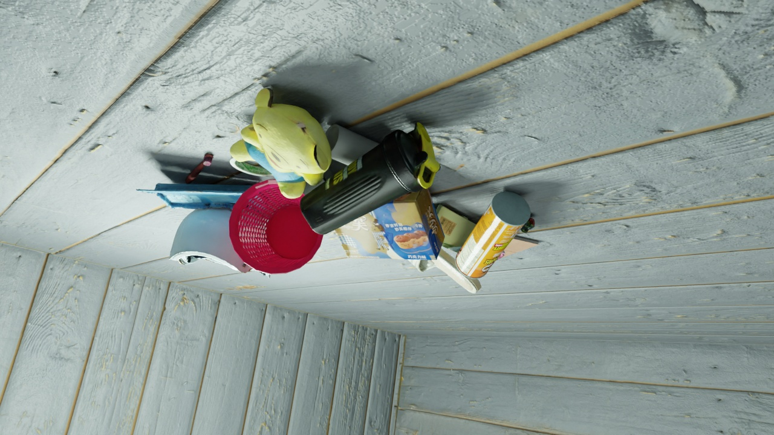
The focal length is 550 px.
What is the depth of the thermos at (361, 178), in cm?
84.1
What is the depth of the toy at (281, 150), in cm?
84.5
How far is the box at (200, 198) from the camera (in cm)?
118.3
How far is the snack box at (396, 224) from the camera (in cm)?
109.7
